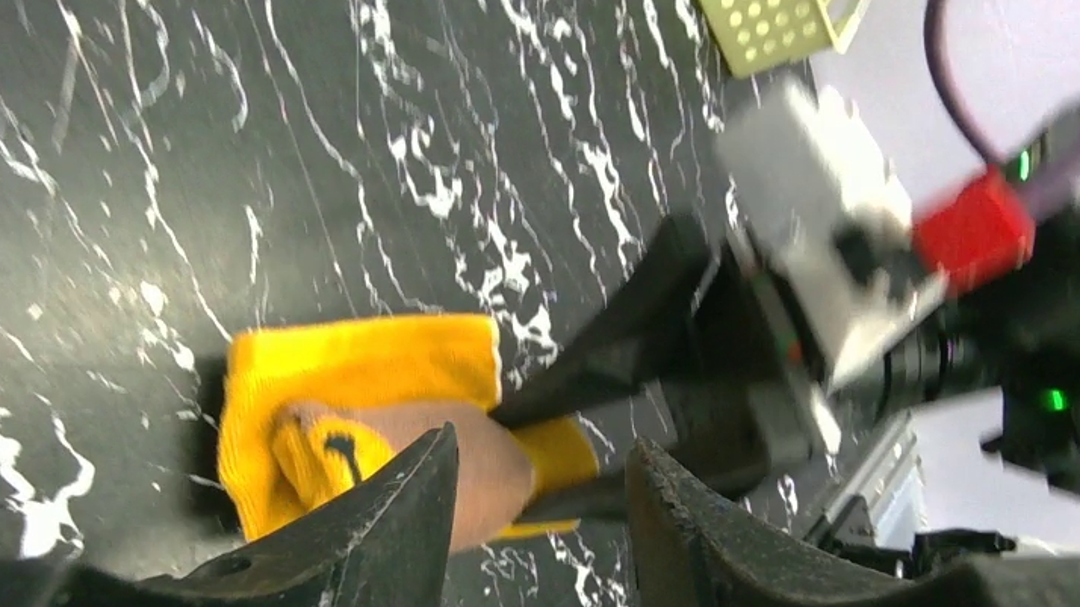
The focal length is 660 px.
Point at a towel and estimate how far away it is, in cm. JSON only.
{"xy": [342, 386], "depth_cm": 24.2}
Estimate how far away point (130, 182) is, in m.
0.213
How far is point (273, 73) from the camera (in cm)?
25.2
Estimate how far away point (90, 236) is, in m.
0.204
